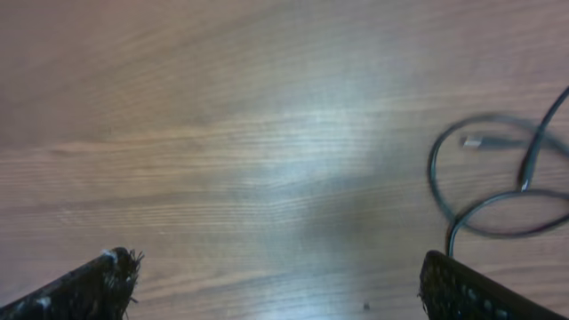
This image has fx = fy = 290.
Where along the depth axis is point 486,176, counting from the camera? (in mm) No need to be exact. Digits only.
268

Say how far point 299,221 is from point 170,35. (in mm) No need to be exact. Digits only.
257

Range to point 170,35? (in mm) No need to be exact. Digits only.
332

Estimate the camera's range to point 356,114. (in mm) No need to be exact. Digits only.
292

How far away does point 299,221 sit from the point where this was shot? (in mm) No need to be exact. Digits only.
300

How much more remote from the camera is point 46,40 than point 393,37? (in mm) No need to be exact. Digits only.
77

